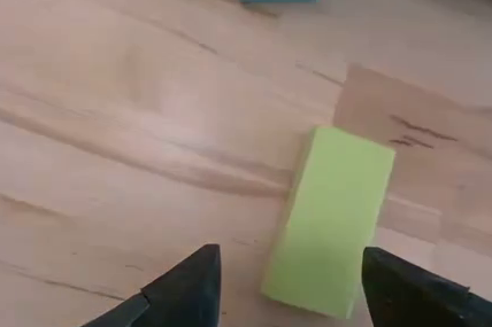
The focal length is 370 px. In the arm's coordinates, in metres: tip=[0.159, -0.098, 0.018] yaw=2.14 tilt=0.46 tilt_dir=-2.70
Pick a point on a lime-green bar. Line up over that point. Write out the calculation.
Lime-green bar: at (331, 219)
Where the gripper would land: (289, 258)
Offset right in the image ≈ 0.014 m
Offset up in the image ≈ 0.012 m
Image right, in the arm's axes = (cos(yaw), sin(yaw)) = (cos(2.14), sin(2.14)) = (-0.539, 0.842)
Image up, in the arm's axes = (-sin(yaw), cos(yaw)) = (-0.842, -0.539)
Move = offset right × image right + offset up × image up = 0.014 × (-0.539, 0.842) + 0.012 × (-0.842, -0.539) = (-0.018, 0.005) m
New position = tip + move = (0.159, -0.098) + (-0.018, 0.005) = (0.141, -0.093) m
Length of the move = √((-0.018)² + 0.005²) = 0.019 m
Already lined up (within 0.02 m)? 0.019 < 0.02, so yes
